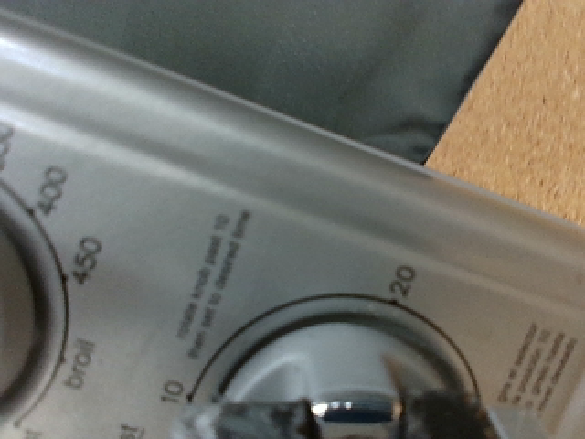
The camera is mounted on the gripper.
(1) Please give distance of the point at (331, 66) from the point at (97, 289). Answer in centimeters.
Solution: 28.3
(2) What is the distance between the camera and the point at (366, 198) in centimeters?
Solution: 7.5
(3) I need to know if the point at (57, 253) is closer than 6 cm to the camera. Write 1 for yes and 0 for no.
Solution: 0
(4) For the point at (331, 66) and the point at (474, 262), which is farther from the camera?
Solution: point at (331, 66)
